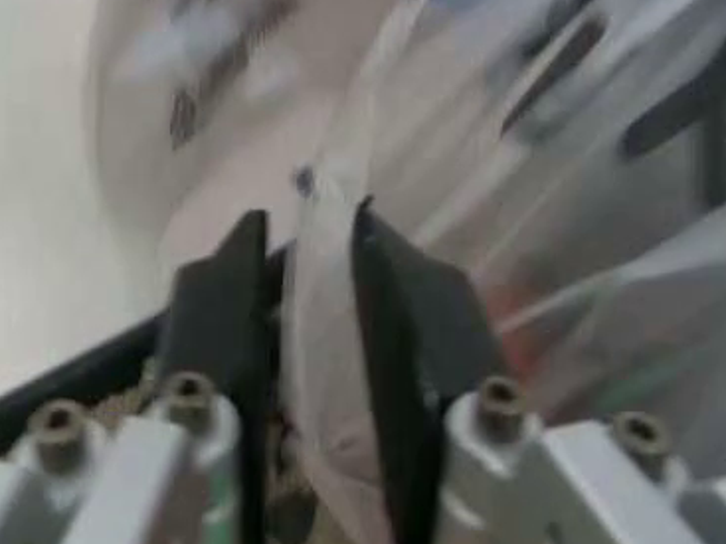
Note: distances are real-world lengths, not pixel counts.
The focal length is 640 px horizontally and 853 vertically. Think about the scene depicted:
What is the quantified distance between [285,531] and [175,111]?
267mm

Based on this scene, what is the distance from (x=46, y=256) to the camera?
1.325ft

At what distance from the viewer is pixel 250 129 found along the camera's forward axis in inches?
15.99

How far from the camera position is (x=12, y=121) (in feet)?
1.112

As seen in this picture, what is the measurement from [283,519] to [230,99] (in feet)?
0.821

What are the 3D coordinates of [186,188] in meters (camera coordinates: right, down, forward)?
(-0.103, -0.037, 0.368)

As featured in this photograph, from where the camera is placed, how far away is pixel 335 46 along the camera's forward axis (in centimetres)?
41.0

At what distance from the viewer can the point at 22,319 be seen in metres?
0.421

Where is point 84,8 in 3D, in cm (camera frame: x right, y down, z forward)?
(-15.1, -10.8, 32.8)

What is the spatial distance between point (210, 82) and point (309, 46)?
7.6 cm

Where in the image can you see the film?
[317,353]

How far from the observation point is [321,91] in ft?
1.404

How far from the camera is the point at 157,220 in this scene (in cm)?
35.1

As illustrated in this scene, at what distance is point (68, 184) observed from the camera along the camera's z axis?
38.3 cm

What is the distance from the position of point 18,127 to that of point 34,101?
0.052ft
